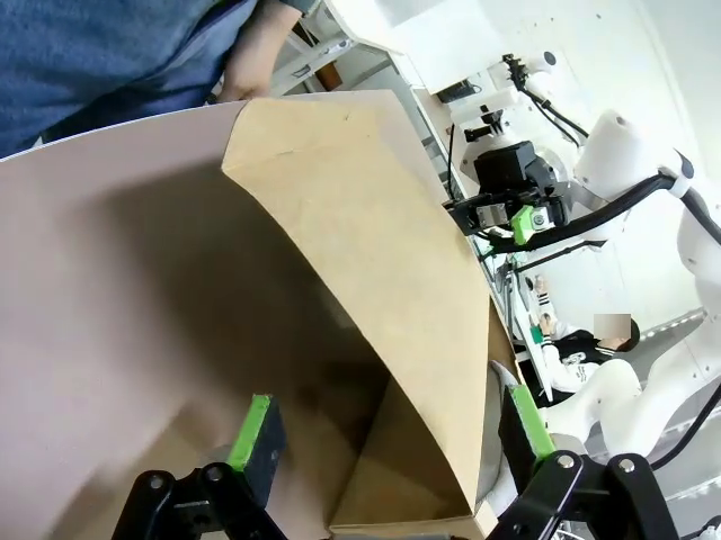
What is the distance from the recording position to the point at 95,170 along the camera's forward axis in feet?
0.50

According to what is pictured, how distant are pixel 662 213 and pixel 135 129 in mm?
3610

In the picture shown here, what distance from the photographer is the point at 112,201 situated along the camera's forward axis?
15.8 centimetres

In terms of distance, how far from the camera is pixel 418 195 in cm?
30.0

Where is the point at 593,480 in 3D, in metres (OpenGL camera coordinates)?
(0.061, -0.054, -0.085)

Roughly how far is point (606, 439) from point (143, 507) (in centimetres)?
83.3

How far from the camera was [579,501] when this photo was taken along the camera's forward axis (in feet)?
0.28

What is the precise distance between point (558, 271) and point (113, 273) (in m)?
3.49

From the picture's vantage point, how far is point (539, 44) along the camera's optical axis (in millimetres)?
2392

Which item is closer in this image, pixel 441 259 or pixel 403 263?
pixel 403 263

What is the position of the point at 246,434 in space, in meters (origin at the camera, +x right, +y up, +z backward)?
(-0.034, -0.047, -0.112)

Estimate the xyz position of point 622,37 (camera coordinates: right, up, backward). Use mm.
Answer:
(1900, 1733, -2162)

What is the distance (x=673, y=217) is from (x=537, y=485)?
11.958 feet

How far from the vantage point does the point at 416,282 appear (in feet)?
0.66

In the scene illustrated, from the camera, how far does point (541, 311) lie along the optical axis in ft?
7.78

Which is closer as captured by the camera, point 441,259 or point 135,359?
point 135,359

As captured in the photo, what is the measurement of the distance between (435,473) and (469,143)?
36.2 centimetres

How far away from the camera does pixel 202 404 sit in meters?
0.17

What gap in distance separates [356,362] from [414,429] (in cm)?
6.9

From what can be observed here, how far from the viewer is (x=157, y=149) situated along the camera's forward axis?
19.1cm

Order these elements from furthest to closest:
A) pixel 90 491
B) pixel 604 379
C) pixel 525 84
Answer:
pixel 525 84 → pixel 604 379 → pixel 90 491

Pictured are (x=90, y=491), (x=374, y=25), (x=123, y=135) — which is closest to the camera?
(x=90, y=491)

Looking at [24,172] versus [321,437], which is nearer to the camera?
[24,172]
